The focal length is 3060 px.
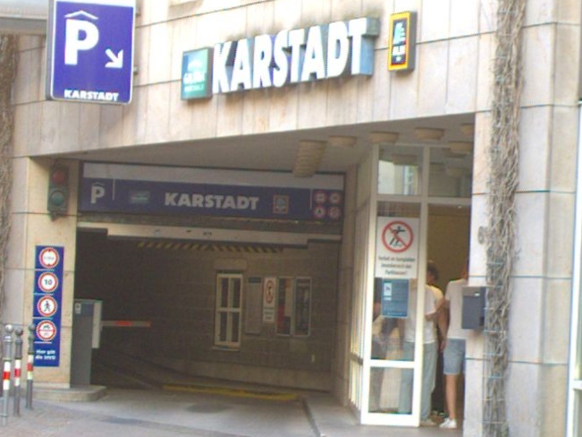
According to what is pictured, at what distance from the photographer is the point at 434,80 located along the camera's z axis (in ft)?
97.3

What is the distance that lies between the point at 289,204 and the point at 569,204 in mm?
14820

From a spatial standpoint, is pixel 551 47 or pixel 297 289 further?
pixel 297 289

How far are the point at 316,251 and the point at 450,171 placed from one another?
12.2 metres

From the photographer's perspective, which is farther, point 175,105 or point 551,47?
point 175,105

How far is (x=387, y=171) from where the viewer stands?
38.7 metres

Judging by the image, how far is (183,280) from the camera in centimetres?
5123

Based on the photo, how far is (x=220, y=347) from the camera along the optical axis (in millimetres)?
49409

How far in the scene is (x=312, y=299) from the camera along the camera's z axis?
150 feet

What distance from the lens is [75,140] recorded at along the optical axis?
40.3 meters

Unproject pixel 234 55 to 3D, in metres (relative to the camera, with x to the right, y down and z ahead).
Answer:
(-0.64, -1.83, 34.73)

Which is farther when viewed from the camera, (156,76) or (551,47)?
(156,76)

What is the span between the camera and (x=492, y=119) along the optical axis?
29.3m

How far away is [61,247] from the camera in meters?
41.1

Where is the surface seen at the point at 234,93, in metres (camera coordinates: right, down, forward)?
(-0.64, -1.40, 34.74)

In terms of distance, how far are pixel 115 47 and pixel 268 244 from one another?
6.33 m

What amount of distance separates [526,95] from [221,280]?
22620 mm

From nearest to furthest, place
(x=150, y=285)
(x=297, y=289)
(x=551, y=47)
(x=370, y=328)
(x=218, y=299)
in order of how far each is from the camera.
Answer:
(x=551, y=47)
(x=370, y=328)
(x=297, y=289)
(x=218, y=299)
(x=150, y=285)

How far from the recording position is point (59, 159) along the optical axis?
135 feet

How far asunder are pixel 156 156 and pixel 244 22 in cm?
588

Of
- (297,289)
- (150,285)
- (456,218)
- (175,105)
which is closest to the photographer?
(456,218)

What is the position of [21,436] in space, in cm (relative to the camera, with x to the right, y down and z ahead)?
(-280, 224, 3172)

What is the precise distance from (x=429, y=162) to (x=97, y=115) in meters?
7.23
